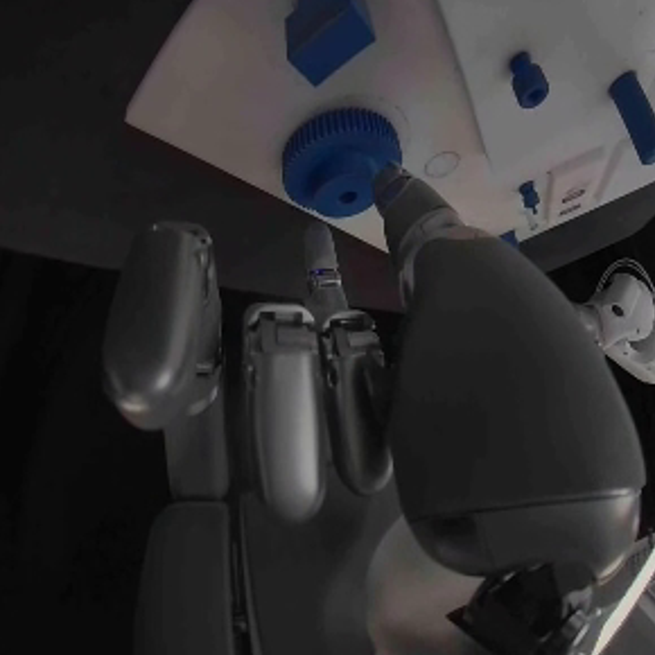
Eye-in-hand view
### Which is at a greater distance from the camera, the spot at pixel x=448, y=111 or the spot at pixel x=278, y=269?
the spot at pixel x=278, y=269

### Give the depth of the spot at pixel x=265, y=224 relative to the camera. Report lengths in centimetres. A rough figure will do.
roughly 20 cm

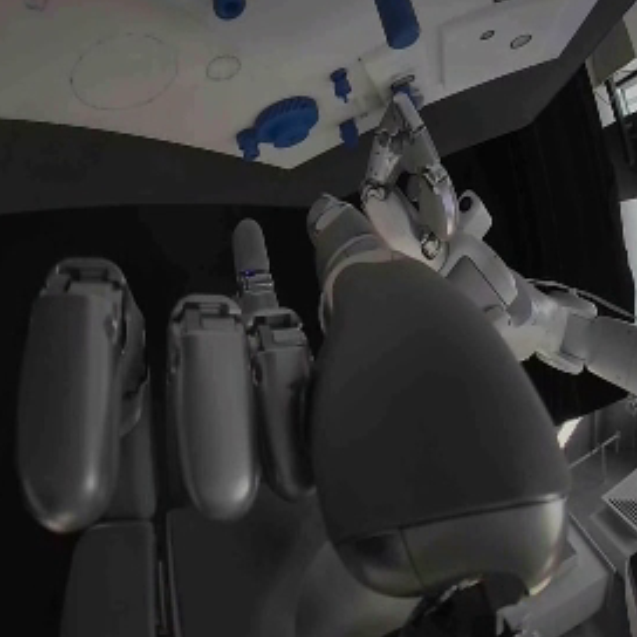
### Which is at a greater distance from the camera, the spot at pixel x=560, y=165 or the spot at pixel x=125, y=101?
the spot at pixel x=560, y=165

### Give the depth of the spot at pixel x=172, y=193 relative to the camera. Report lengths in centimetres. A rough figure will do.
roughly 36 cm

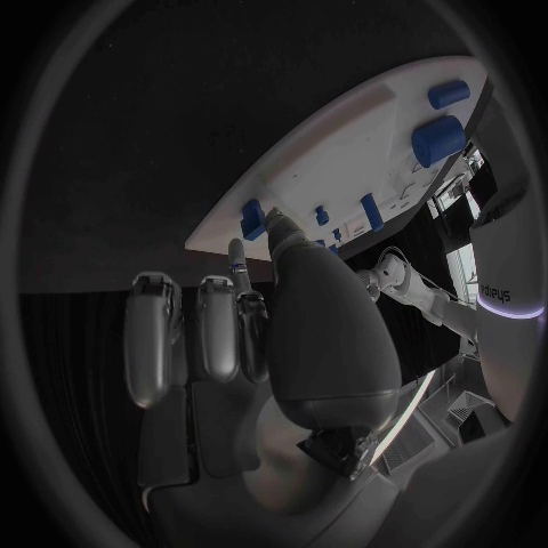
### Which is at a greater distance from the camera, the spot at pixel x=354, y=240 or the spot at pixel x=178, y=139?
the spot at pixel x=354, y=240

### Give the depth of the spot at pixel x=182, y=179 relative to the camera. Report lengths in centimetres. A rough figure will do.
roughly 9 cm

